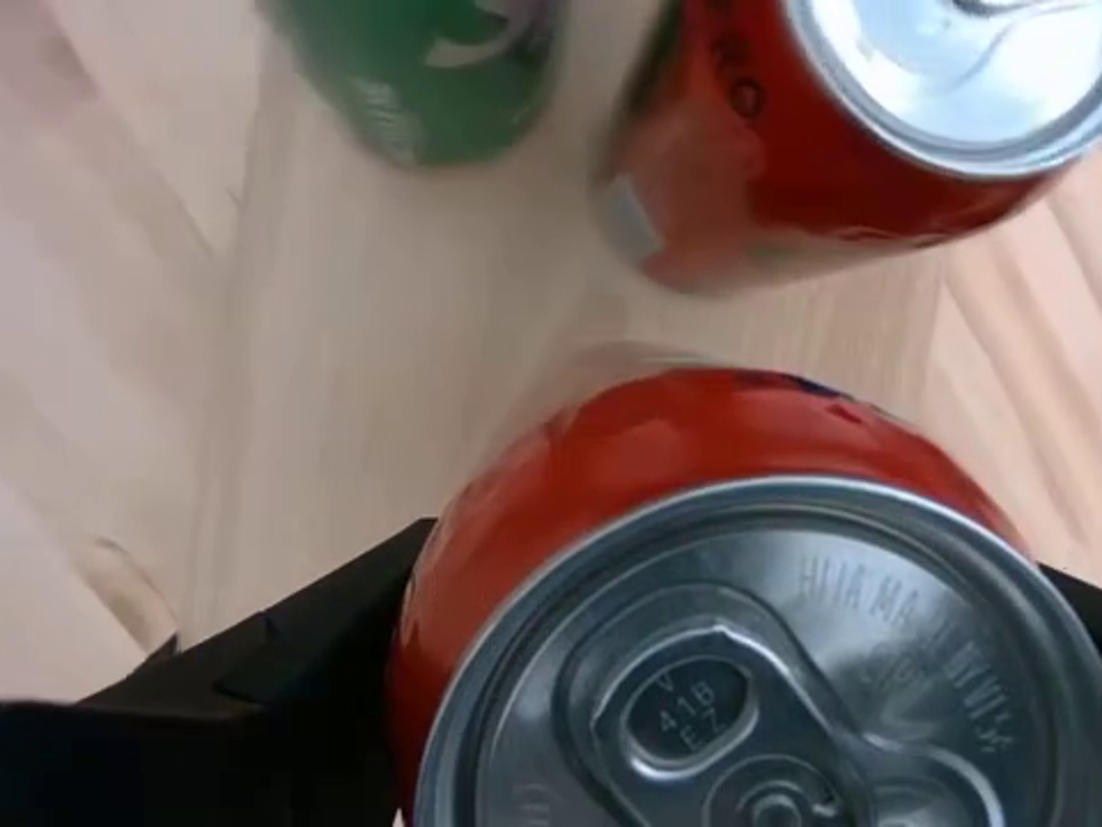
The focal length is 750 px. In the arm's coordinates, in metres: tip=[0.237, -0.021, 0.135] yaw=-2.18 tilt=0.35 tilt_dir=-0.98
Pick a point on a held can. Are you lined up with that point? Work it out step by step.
Held can: at (781, 667)
Spot straight below the gripper: (688, 546)
Gap right in the picture ≈ -0.002 m
Gap up in the picture ≈ 0.000 m
Picture right, in the arm's axes = (cos(yaw), sin(yaw)) = (cos(-2.18), sin(-2.18)) = (-0.572, -0.820)
Picture up, in the arm's axes = (-sin(yaw), cos(yaw)) = (0.820, -0.572)
Move = gap right × picture right + gap up × picture up = -0.002 × (-0.572, -0.820) + 0.000 × (0.820, -0.572) = (0.001, 0.002) m
Goal = tip + move = (0.237, -0.021) + (0.001, 0.002) = (0.238, -0.019) m
Distance to move = √(0.001² + 0.002²) = 0.002 m
Lined up (within 0.02 m)? 0.002 < 0.02, so yes
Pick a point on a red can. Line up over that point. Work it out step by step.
Red can: at (875, 116)
Spot straight below the gripper: (688, 546)
Gap right in the picture ≈ 0.018 m
Gap up in the picture ≈ 0.055 m
Picture right, in the arm's axes = (cos(yaw), sin(yaw)) = (cos(-2.18), sin(-2.18)) = (-0.572, -0.820)
Picture up, in the arm's axes = (-sin(yaw), cos(yaw)) = (0.820, -0.572)
Move = gap right × picture right + gap up × picture up = 0.018 × (-0.572, -0.820) + 0.055 × (0.820, -0.572) = (0.035, -0.046) m
Goal = tip + move = (0.237, -0.021) + (0.035, -0.046) = (0.272, -0.067) m
Distance to move = √(0.035² + (-0.046)²) = 0.058 m
Lined up before moving (within 0.02 m)? 0.058 ≥ 0.02, so no
